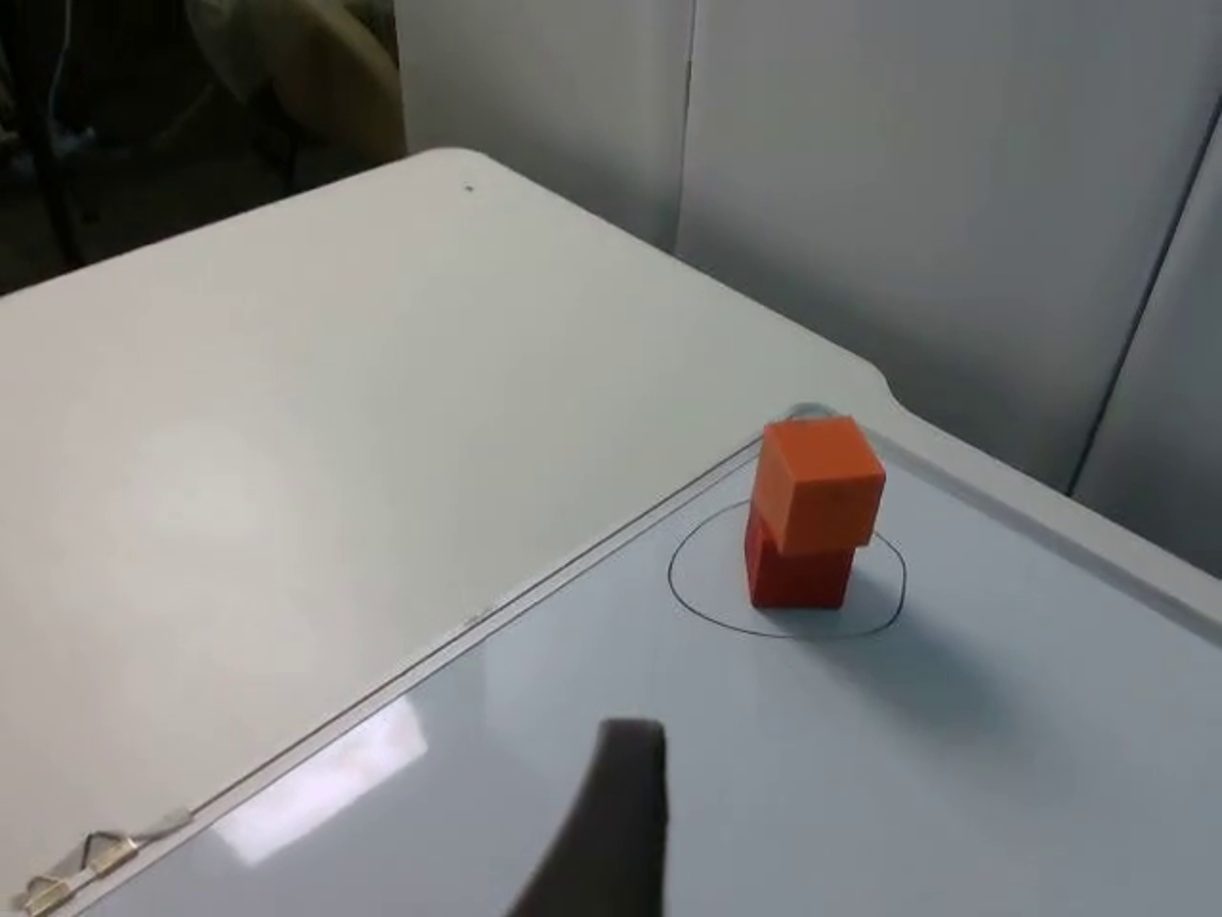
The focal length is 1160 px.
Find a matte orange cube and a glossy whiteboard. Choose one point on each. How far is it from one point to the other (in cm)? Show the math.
Matte orange cube: at (821, 476), depth ≈ 57.6 cm
Glossy whiteboard: at (995, 749), depth ≈ 58.3 cm
Gap in the image plane ≈ 16.1 cm
Depth gap = 58.3 - 57.6 = 0.7 cm
Straight-line distance = √(gap in the image plane² + depth gap²) = √(16.1² + 0.7²) = 16.1 cm
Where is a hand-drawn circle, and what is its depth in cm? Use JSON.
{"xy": [707, 574], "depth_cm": 66.7}
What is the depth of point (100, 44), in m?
2.919
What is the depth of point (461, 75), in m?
1.143
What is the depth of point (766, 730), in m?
0.584
